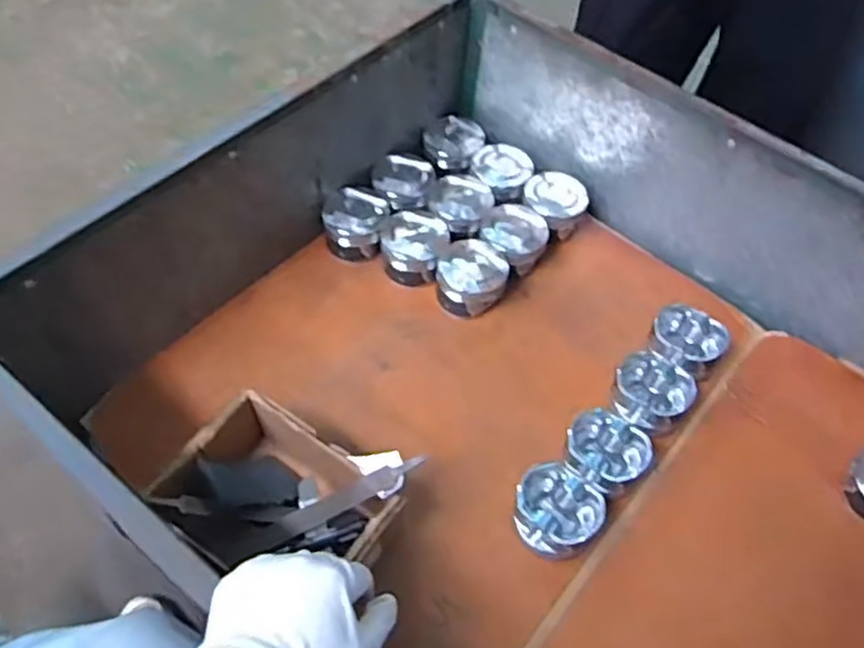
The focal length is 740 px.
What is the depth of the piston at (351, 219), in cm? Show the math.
Endpoints: (354, 187), (354, 261)
True span ≈ 9.5 cm
Apparent span = 261 − 187 = 74 px
Distance = focal length × true span / apparent span = 740 × 9.5 / 74 = 95.0 cm
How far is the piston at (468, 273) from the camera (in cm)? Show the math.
Endpoints: (470, 238), (470, 317)
True span ≈ 9.8 cm
Apparent span = 317 − 238 = 79 px
Distance = focal length × true span / apparent span = 740 × 9.8 / 79 = 91.8 cm
